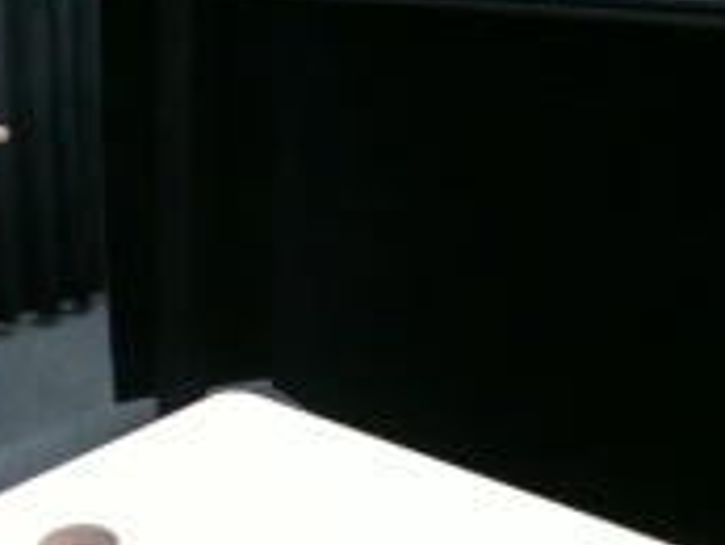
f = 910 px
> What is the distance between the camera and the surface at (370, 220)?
Approx. 1.70 m.
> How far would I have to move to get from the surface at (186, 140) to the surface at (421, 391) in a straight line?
Approx. 0.64 m.
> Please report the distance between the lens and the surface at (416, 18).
Approx. 1.56 m.
